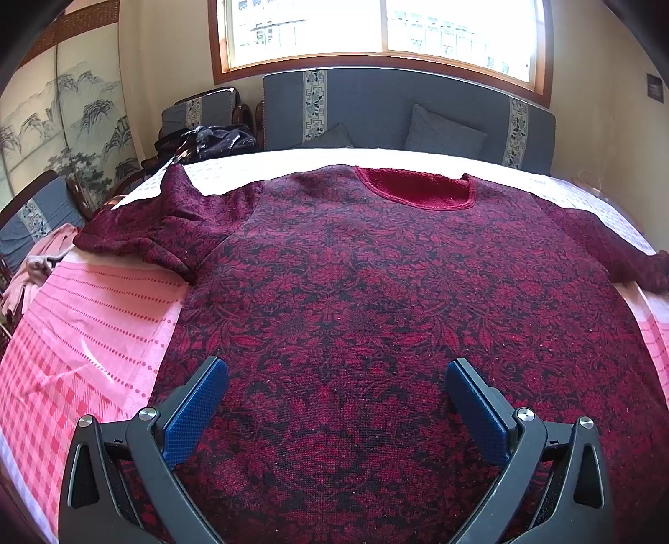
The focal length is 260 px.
[request] How far away does the dark red sweater at (355, 293) sit from the point where this was shot? Report lengths in centimeters.
[reply] 15.6
[request] Pixel (224, 341) from the dark red sweater at (355, 293), distance? Report lengths in centimeters.
[reply] 8.3
[request] Is pixel (365, 421) further away from the camera than pixel (508, 342)? Return a boolean.
[reply] False
